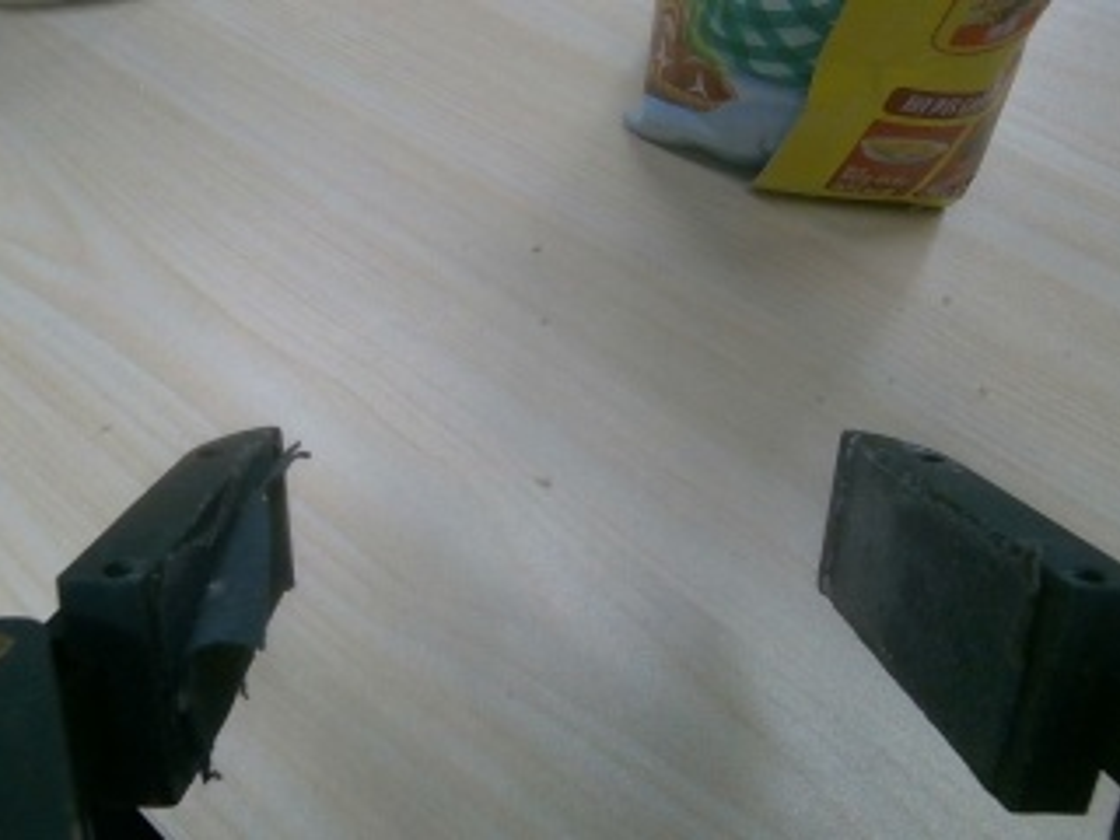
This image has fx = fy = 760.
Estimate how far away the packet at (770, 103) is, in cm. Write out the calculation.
True size ≈ 6.9 cm
Opposite edges: (642, 103), (1002, 103)
Size in pixels = 1002 - 642 = 360 px
Distance from the camera = focal length · true size / size in pixels = 760 · 6.9 / 360 = 14.6 cm
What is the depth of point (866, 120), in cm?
13.9
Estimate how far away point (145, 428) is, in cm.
15.2
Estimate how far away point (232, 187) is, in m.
0.181
